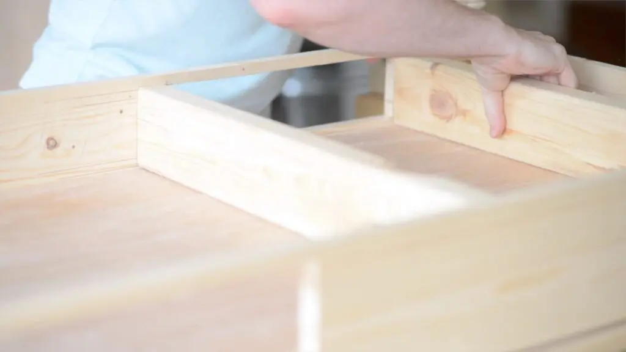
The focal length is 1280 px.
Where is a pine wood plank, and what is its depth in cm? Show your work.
Position in the image: (280, 167)
Edges: (140, 127), (480, 197)
Size in pixels = √((480 − 140)² + (197 − 127)²) = 347 px
Actual size ≈ 34.0 cm
Depth = focal length × actual size ÷ size in pixels = 1280 × 34.0 ÷ 347 = 125.4 cm
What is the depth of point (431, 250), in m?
0.968
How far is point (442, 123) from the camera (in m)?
1.543
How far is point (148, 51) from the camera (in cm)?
163.5
